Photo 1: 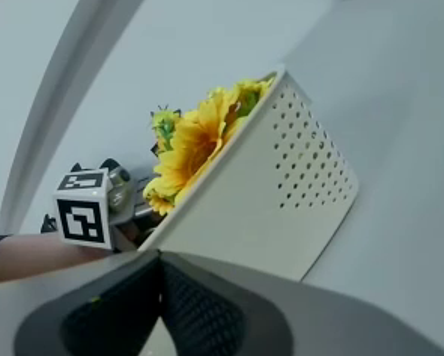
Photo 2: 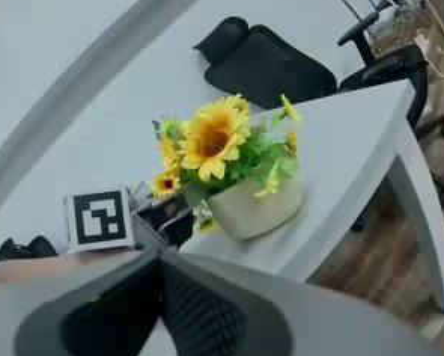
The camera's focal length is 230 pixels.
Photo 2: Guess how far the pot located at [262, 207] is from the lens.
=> ~266 mm
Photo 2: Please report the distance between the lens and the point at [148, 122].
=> ~1089 mm
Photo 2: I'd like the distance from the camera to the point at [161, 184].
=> ~270 mm
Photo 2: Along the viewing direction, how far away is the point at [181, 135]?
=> ~269 mm
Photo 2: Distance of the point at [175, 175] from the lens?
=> ~268 mm
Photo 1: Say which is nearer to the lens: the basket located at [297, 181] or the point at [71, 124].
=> The basket located at [297, 181]
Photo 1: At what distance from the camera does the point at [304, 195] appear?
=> ~189 mm
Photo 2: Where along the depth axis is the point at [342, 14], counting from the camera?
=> ~1325 mm
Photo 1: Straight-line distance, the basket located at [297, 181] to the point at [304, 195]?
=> ~15 mm
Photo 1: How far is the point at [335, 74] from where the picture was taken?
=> ~399 mm
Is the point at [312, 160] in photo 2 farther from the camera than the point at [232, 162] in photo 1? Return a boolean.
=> True
